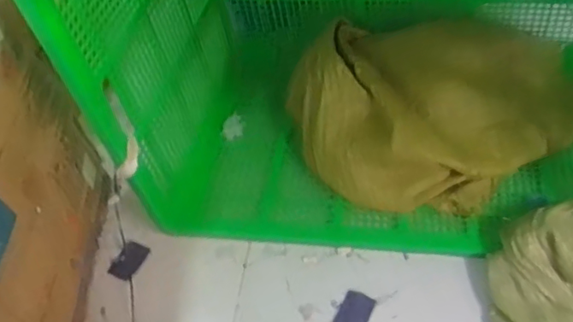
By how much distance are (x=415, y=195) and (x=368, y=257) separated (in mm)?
160

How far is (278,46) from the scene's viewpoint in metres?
1.45

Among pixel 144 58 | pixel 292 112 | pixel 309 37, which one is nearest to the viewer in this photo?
pixel 144 58

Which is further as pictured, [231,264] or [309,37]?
[309,37]

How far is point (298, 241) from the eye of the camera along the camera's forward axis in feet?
3.94

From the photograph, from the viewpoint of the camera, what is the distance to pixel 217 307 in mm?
1136

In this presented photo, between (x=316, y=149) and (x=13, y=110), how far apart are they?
22.77 inches

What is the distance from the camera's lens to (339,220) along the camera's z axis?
3.962 ft

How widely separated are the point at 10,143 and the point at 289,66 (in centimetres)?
73.2

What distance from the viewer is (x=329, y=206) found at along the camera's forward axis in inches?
48.08

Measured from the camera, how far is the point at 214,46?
56.04 inches

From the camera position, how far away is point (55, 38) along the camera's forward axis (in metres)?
0.85

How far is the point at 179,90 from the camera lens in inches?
50.42

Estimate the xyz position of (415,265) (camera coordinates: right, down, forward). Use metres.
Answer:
(0.259, 0.207, 1.108)

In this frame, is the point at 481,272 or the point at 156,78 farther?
the point at 156,78

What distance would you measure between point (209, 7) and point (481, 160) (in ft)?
2.43

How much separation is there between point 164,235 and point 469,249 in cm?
62.9

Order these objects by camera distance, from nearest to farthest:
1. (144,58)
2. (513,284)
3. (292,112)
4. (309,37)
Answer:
1. (513,284)
2. (144,58)
3. (292,112)
4. (309,37)

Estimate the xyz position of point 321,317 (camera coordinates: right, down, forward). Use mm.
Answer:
(70, 297, 1089)

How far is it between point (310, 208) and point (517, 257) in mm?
443

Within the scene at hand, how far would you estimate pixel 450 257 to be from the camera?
3.599ft

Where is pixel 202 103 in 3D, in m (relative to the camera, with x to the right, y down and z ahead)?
(-0.203, -0.143, 1.395)

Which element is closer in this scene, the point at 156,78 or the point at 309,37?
the point at 156,78
